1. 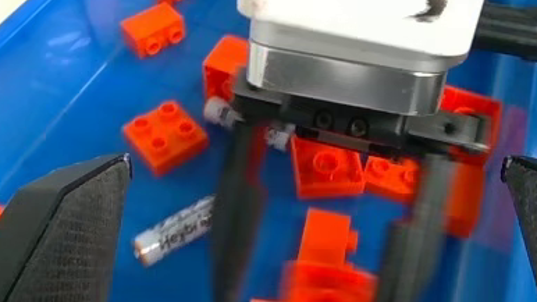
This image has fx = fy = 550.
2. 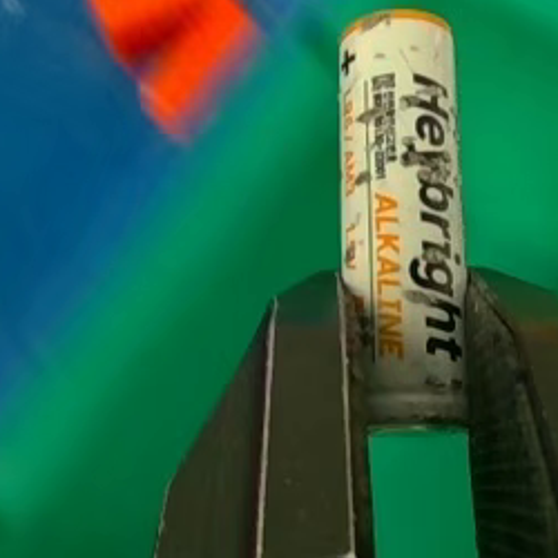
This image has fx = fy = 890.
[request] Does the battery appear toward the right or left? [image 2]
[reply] Right
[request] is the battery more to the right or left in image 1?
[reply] Left
